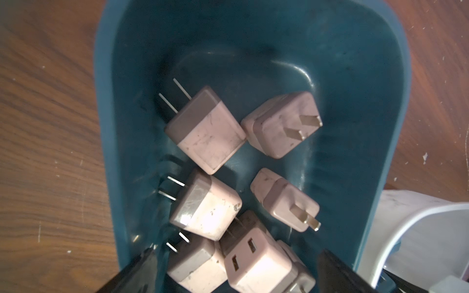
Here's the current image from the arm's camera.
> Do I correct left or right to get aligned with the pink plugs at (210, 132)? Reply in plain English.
The side of the gripper that the pink plugs at (210, 132) is on is the left.
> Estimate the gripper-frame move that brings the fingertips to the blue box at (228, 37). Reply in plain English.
Getting the fingertips onto the blue box at (228, 37) requires moving 4 mm left, 102 mm up and 69 mm forward.
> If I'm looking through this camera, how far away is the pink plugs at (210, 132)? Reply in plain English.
The pink plugs at (210, 132) is at a depth of 108 mm.
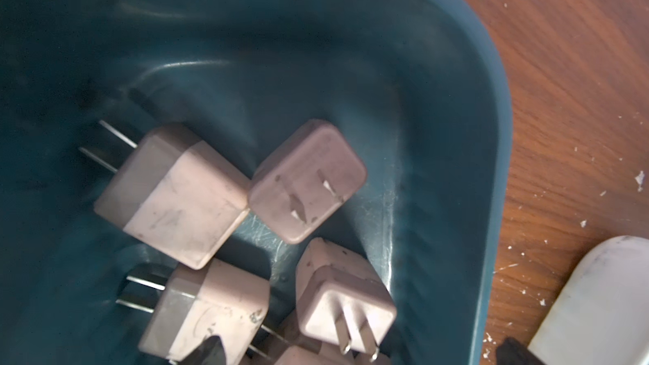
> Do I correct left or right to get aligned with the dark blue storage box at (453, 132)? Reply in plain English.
The side of the gripper that the dark blue storage box at (453, 132) is on is the right.
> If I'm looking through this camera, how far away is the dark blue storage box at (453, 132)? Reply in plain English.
The dark blue storage box at (453, 132) is at a depth of 110 mm.
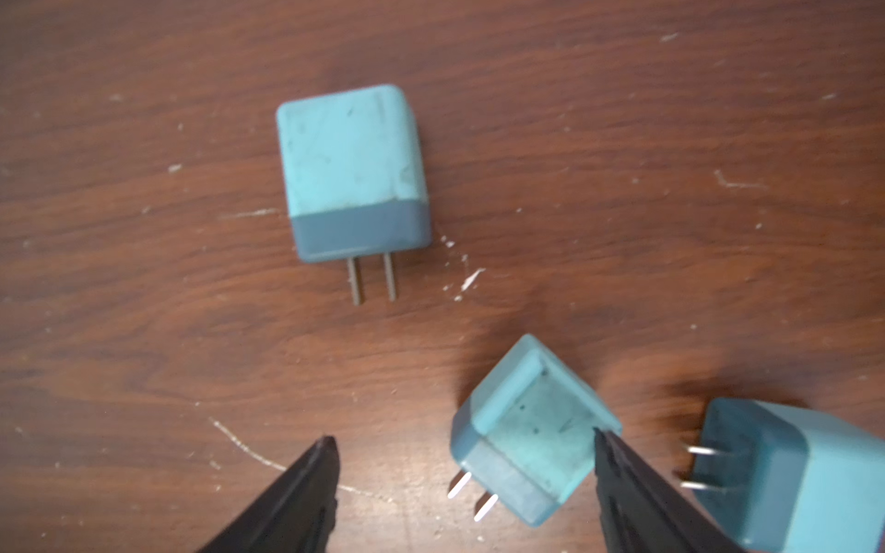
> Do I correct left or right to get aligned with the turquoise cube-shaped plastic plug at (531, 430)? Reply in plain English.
The side of the gripper that the turquoise cube-shaped plastic plug at (531, 430) is on is the right.
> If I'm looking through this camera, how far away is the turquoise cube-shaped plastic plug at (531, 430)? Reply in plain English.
The turquoise cube-shaped plastic plug at (531, 430) is at a depth of 101 mm.
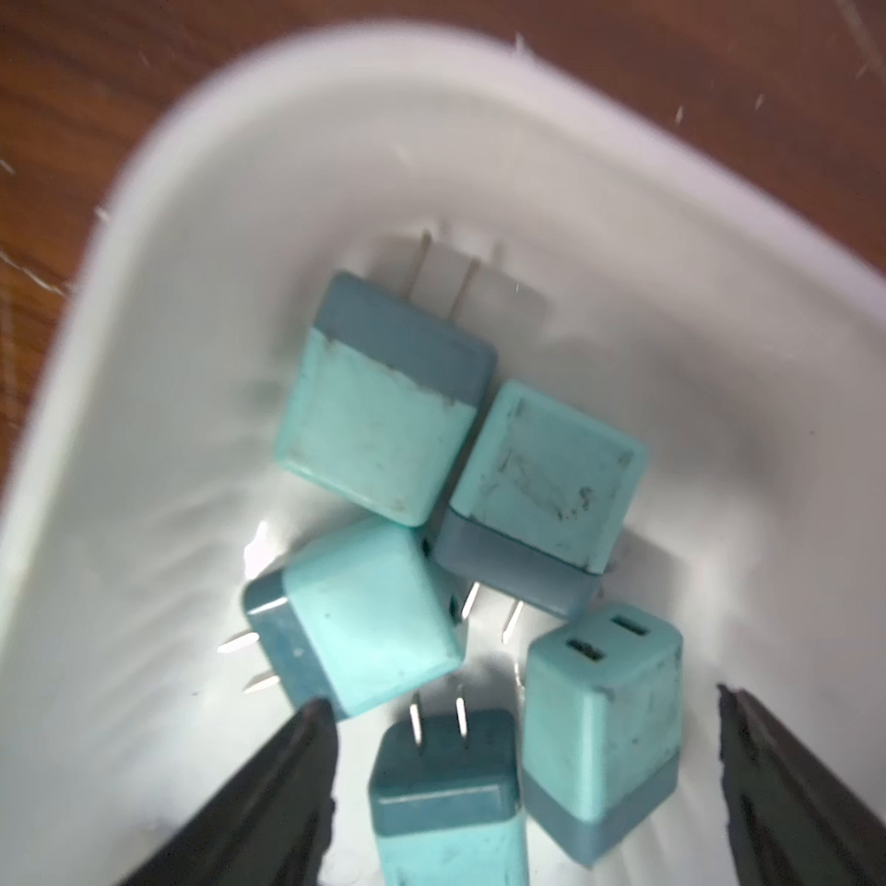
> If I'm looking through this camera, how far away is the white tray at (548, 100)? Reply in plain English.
The white tray at (548, 100) is at a depth of 71 mm.
